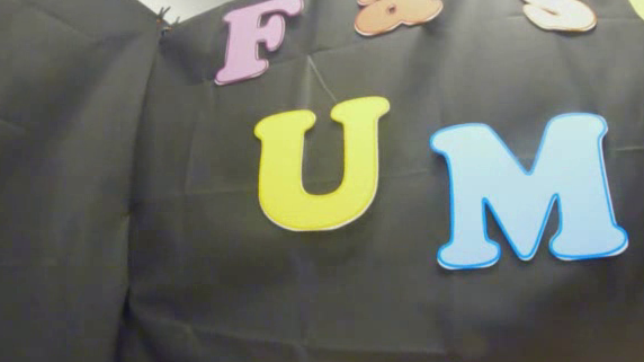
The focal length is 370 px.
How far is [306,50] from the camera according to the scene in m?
1.088

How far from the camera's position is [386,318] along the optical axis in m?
0.731

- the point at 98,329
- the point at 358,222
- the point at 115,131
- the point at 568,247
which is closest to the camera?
the point at 568,247

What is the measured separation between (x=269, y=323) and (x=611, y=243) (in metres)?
0.843

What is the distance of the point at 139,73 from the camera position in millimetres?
1448

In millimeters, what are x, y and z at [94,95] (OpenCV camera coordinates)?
(-920, -407, 1202)

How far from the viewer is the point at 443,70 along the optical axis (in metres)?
0.852

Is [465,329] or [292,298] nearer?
[465,329]

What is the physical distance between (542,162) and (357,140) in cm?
44.7

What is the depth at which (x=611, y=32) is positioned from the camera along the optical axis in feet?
2.176

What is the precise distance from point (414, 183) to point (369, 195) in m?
0.111

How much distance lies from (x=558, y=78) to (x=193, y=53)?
4.389 ft

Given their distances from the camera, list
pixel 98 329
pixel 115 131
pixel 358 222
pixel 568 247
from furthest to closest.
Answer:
pixel 115 131
pixel 98 329
pixel 358 222
pixel 568 247

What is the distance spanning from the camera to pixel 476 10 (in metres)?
0.866

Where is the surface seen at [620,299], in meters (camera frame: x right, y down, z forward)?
(0.639, 0.275, 0.533)

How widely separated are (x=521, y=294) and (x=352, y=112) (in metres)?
0.647

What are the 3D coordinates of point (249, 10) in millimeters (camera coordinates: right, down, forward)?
(-309, -795, 1309)

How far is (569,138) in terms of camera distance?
655 millimetres

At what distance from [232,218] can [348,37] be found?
2.304 ft

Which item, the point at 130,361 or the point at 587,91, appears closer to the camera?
the point at 587,91

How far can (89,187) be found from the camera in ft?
3.707

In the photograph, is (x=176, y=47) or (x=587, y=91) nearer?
(x=587, y=91)

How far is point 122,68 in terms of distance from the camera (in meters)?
1.354
